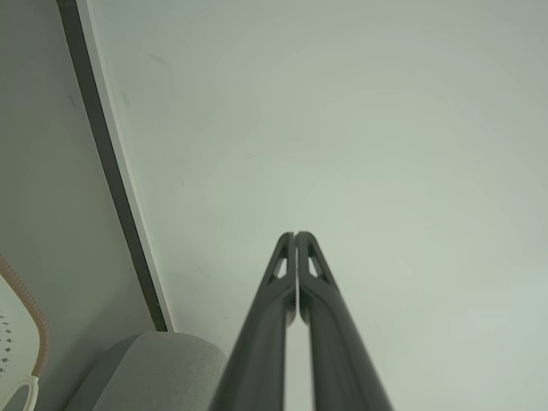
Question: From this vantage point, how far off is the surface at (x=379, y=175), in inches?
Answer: 26.8 inches.

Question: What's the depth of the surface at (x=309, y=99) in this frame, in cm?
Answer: 62.2 centimetres.

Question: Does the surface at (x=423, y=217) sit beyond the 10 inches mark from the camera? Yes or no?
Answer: Yes.

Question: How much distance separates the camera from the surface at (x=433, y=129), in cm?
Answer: 62.1 centimetres.

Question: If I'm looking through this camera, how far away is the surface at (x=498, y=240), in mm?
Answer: 716 millimetres.

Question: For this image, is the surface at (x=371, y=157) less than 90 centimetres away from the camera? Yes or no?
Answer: Yes.

